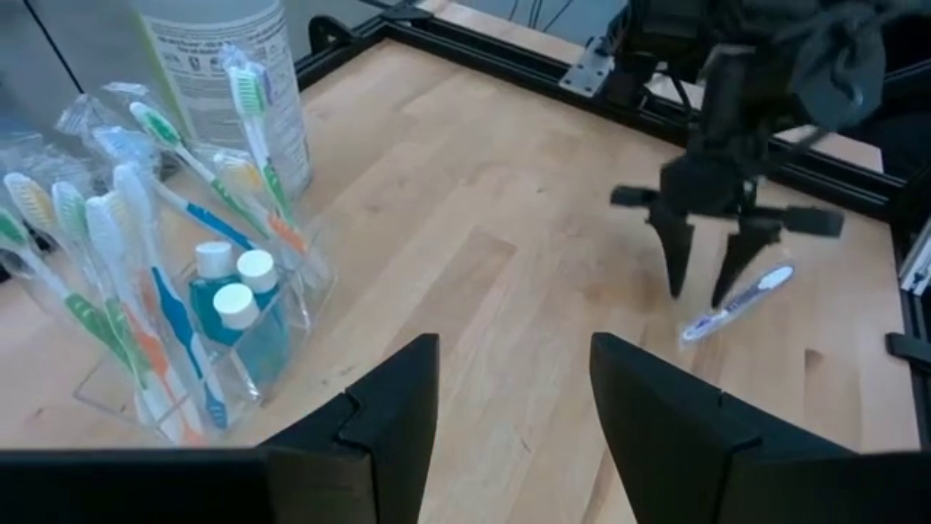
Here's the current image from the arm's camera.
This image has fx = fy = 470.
How much further along its pointing direction must the tool tip go to reach the level of the pale toothbrush seen at x=156, y=125 in cm?
=> 19.8
What advance is still needed to bring the fingertips level with the white cap seen at x=234, y=299 in cm?
=> 16.9
how far should the hand go to the side and up or down to be in front of the pale toothbrush seen at x=156, y=125
Report lengths in cm.
=> left 20.1, up 3.9
How far to the side of the end effector does the white cap seen at x=234, y=299 lie in cm?
=> left 15.6
